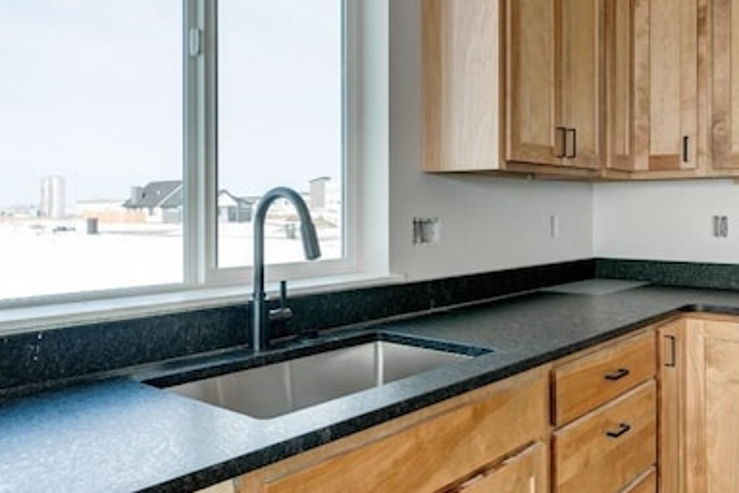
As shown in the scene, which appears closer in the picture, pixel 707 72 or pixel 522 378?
pixel 522 378

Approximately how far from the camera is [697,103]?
110 inches

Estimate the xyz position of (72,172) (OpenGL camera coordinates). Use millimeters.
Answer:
(-720, 182, -1659)

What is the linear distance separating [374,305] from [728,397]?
1.37m

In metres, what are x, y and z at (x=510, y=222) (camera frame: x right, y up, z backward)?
(0.59, 0.10, -2.84)

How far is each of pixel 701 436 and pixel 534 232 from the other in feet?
3.37

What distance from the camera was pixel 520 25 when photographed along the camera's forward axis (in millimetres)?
2211

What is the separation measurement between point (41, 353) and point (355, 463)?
2.28 ft

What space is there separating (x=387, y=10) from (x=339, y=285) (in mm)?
932

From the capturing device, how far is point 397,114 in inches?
89.9

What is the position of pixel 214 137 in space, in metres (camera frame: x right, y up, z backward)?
(-0.43, 0.30, -1.89)

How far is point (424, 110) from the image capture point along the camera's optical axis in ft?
7.76

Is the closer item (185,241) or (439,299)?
(185,241)

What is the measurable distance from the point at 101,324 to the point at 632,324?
1571 mm

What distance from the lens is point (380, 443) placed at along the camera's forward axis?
1.29 metres

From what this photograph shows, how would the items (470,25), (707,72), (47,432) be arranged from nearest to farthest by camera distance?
(47,432) < (470,25) < (707,72)

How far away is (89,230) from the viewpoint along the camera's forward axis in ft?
5.58

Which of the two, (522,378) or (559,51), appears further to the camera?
(559,51)

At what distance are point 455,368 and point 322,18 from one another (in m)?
1.28

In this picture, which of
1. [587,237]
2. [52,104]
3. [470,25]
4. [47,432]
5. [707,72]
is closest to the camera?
[47,432]

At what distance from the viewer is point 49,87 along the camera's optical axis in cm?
160

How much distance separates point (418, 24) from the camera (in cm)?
234

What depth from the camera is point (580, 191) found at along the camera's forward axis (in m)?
3.35
